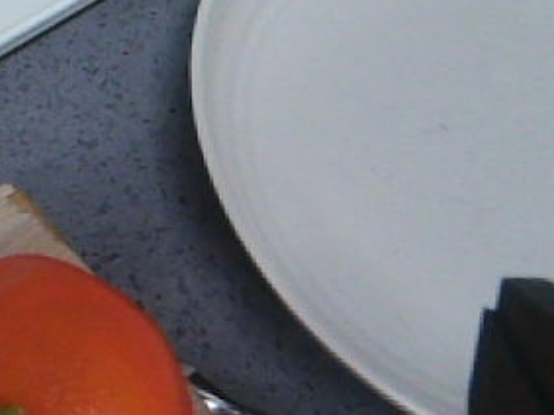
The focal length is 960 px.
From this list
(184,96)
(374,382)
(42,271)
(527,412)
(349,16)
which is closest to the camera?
(527,412)

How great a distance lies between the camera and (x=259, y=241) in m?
0.248

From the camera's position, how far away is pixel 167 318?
0.816 feet

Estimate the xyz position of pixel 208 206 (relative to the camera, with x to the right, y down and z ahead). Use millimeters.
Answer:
(-19, 0, 267)

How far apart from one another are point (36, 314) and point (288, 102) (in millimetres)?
133

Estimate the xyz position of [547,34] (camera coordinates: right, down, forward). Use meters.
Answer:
(0.087, -0.057, 0.327)

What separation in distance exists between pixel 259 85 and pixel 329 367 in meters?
0.084

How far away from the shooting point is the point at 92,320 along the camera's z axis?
0.175 meters

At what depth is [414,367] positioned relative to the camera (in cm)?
26.2

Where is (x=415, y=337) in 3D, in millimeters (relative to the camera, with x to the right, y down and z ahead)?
(36, 34, 266)

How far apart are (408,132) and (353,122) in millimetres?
17

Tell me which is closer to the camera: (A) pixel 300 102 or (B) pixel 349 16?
(A) pixel 300 102

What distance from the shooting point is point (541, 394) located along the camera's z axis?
4.24 inches

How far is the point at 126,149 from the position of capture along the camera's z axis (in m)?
0.267

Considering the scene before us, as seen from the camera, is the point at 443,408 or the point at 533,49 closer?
the point at 443,408

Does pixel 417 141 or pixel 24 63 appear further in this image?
pixel 417 141

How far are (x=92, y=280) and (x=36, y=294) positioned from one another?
1.5 centimetres

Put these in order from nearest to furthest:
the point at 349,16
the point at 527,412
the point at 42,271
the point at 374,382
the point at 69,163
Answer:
1. the point at 527,412
2. the point at 42,271
3. the point at 374,382
4. the point at 69,163
5. the point at 349,16

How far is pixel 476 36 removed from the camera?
0.320 metres

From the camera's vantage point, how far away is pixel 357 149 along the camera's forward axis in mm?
286

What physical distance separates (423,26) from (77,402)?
0.638 ft

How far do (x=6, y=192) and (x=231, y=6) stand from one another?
0.090m

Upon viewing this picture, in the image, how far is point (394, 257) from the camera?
27.4 centimetres
